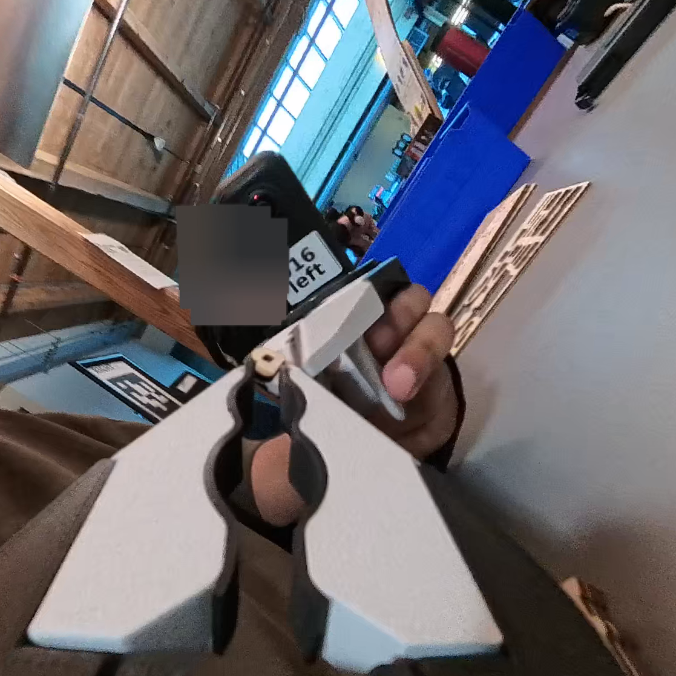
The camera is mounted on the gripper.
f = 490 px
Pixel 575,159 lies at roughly 49.7 centimeters from the camera.
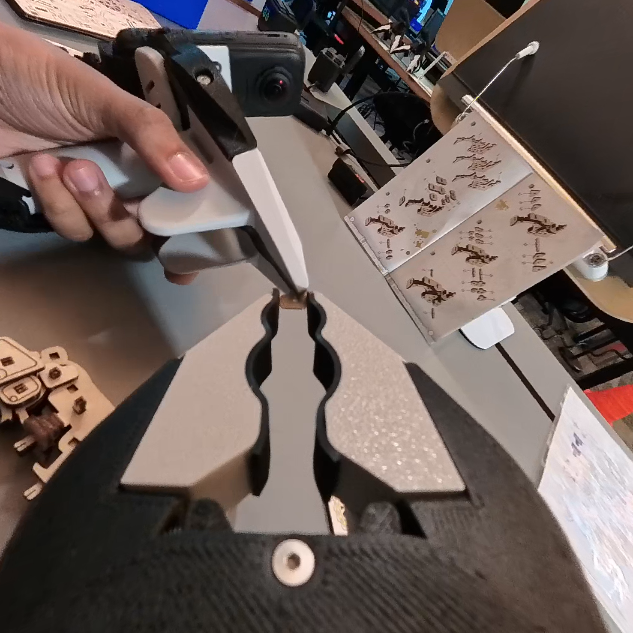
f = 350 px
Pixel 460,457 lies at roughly 7.0 centimeters from the camera.
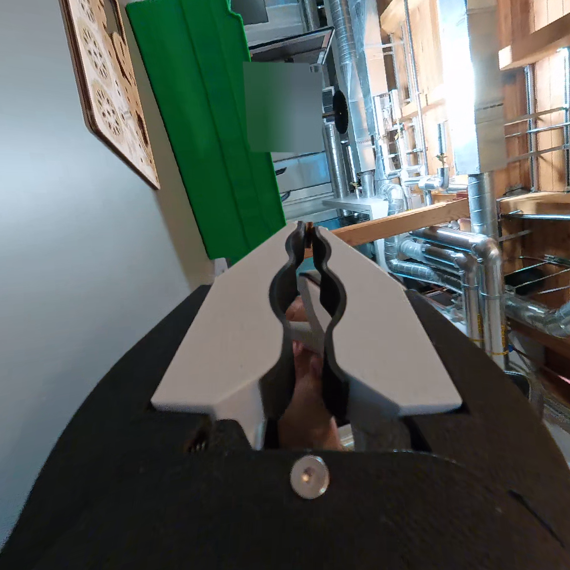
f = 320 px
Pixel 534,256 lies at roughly 301.9 centimeters from the camera.
